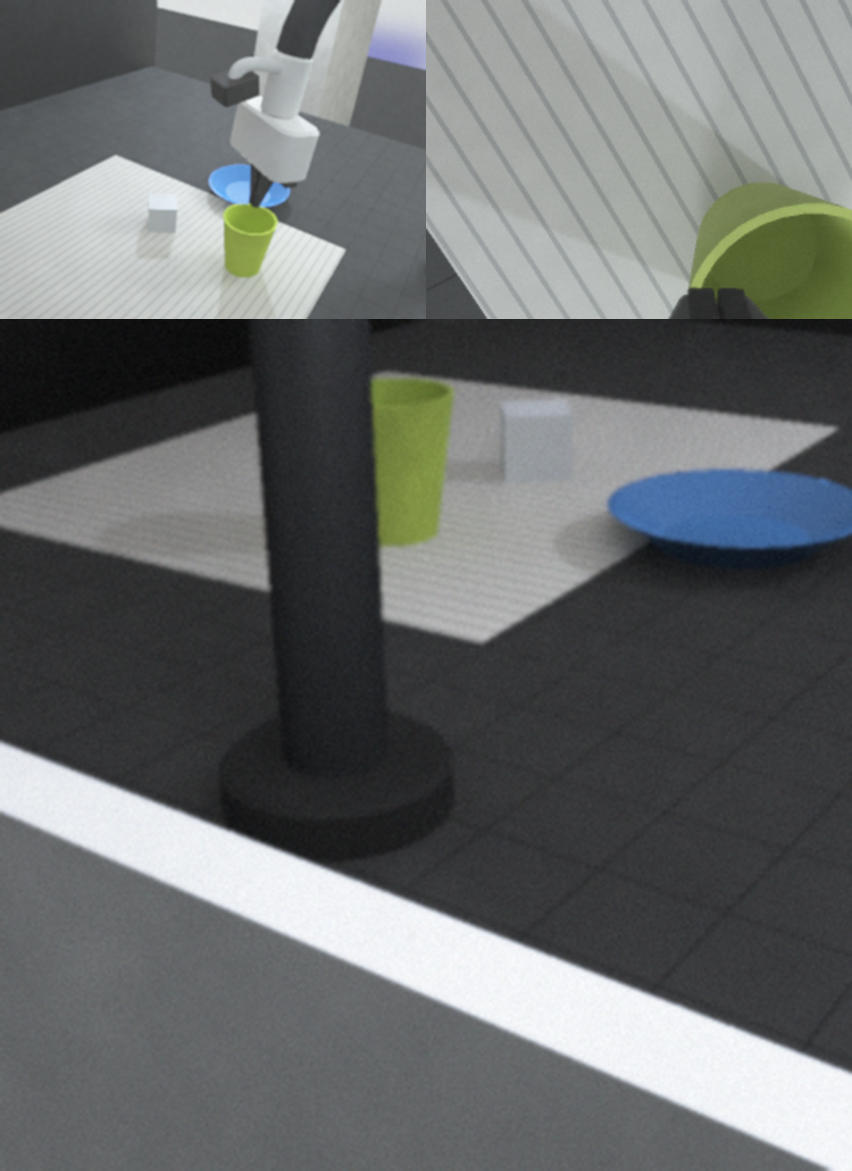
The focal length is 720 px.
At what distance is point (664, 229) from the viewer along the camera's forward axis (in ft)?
0.97

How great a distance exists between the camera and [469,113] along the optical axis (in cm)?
28.6

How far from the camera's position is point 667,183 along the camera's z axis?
0.29 meters

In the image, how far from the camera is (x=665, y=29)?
0.28m

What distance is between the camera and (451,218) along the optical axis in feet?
0.96

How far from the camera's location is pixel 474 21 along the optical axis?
0.917ft

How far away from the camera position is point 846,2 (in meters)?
0.28

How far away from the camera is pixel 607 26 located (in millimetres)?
280
